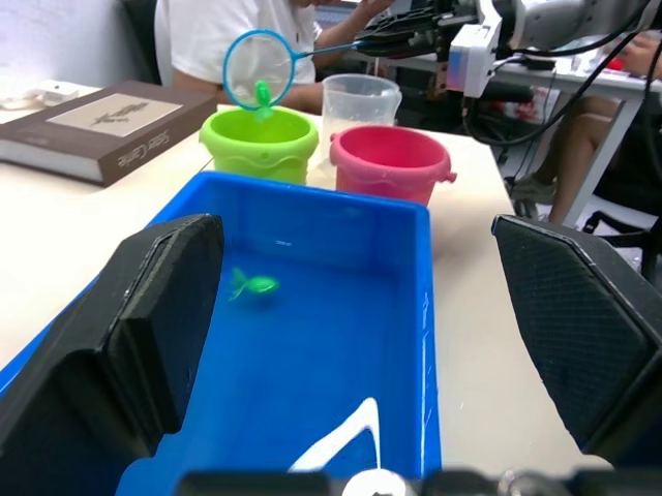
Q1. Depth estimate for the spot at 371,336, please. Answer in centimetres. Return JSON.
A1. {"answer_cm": 28.5}

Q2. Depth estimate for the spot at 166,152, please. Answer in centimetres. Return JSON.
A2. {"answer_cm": 54.9}

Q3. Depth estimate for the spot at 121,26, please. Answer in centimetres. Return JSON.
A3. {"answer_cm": 84.6}

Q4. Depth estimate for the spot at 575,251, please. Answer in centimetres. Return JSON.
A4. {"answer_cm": 7.0}

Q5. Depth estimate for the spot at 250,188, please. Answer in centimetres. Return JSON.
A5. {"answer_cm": 32.4}

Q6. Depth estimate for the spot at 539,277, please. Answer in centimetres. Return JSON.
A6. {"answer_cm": 7.9}

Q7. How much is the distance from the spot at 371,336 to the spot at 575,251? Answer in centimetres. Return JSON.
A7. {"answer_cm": 22.5}

